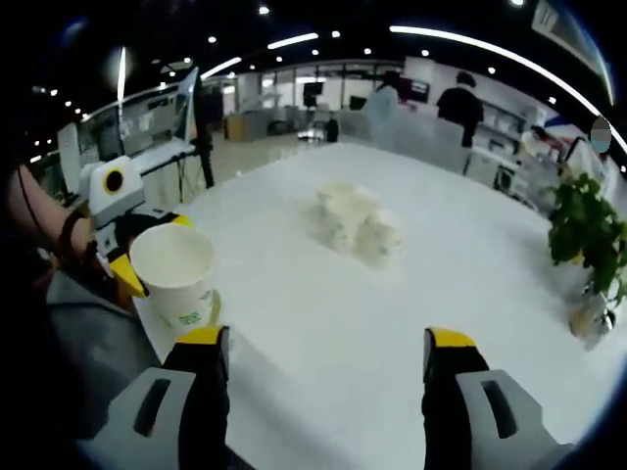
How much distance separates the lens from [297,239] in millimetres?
398

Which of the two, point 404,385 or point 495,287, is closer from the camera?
point 404,385

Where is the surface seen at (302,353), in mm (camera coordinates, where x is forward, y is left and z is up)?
(222, 25, -139)

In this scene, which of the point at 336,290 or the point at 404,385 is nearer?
the point at 404,385

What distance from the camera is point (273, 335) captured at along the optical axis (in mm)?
240

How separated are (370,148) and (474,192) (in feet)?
2.00

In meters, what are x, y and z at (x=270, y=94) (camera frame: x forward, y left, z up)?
(4.613, 1.440, 3.969)

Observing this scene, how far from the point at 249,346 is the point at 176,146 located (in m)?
0.64

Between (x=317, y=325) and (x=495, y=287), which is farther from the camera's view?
(x=495, y=287)

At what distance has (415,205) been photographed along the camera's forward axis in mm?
539

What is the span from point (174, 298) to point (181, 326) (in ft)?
0.13

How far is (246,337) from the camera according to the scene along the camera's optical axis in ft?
0.77

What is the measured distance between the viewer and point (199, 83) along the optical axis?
455 mm

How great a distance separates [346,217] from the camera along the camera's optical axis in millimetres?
325

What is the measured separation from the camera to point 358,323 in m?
0.26

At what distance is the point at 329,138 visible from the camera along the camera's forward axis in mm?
4212

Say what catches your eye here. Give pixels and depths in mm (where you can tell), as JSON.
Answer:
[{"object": "bare white table", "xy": [323, 323], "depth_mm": 259}, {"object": "potted green plant", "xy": [589, 246]}]

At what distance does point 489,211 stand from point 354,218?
593 millimetres
